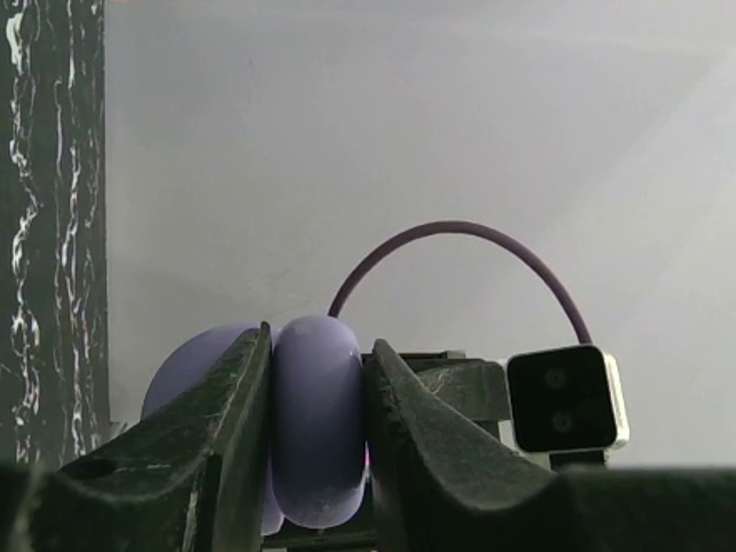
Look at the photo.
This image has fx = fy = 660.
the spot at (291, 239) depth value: 30.1 in
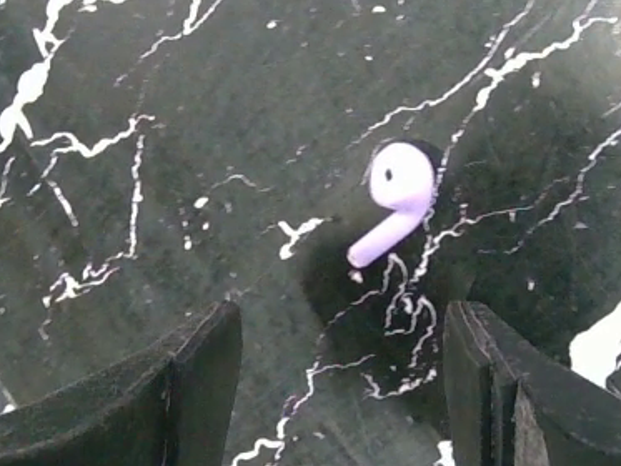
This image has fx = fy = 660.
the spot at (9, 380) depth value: 9.4 in
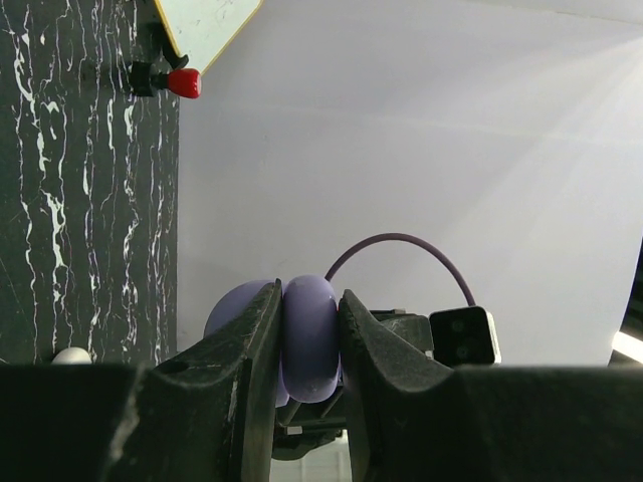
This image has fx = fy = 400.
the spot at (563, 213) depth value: 31.5 in
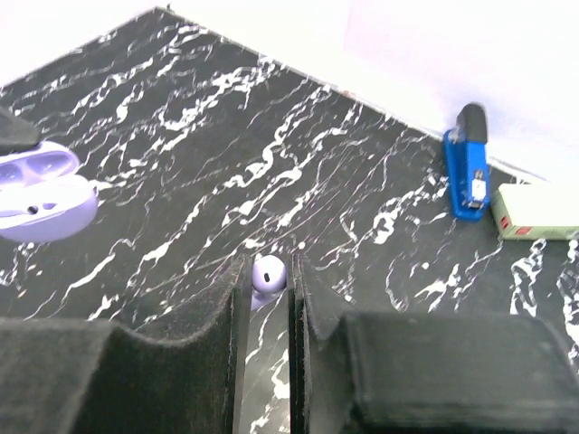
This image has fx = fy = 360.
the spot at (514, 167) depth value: 19.0 in
